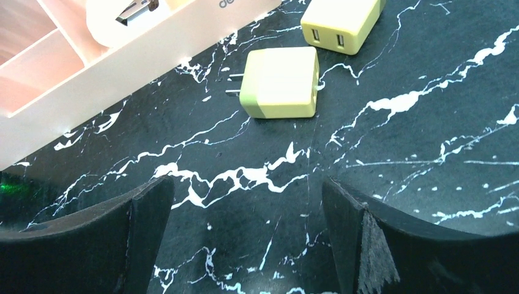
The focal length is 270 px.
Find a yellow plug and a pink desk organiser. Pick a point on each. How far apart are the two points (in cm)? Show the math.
Yellow plug: pixel (338, 21), depth ≈ 16.3 cm
Pink desk organiser: pixel (80, 59), depth ≈ 22.0 cm
Offset across the image ≈ 19.9 cm
Depth offset = 22.0 - 16.3 = 5.7 cm
Total distance = √(offset across the image² + depth offset²) = √(19.9² + 5.7²) = 20.7 cm
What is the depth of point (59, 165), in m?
0.24
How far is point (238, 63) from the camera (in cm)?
21.2
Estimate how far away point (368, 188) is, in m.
0.15
